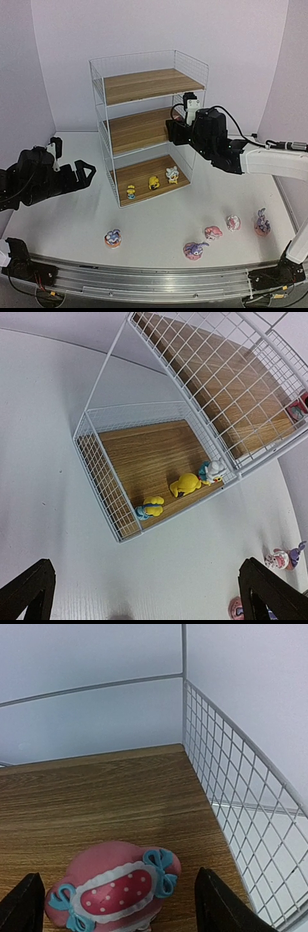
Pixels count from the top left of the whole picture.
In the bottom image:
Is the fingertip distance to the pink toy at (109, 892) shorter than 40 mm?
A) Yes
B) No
A
